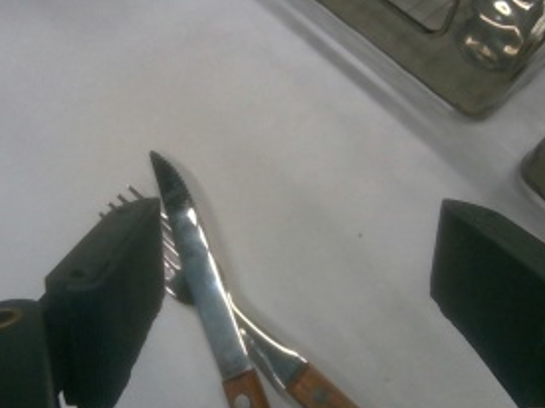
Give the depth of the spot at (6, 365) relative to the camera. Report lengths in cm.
6

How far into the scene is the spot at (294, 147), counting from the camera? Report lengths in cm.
21

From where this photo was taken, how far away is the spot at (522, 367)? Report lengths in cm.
7

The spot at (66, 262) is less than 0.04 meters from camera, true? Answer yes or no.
No.

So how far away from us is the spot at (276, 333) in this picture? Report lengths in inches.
7

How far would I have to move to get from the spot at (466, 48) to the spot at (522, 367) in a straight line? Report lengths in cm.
14

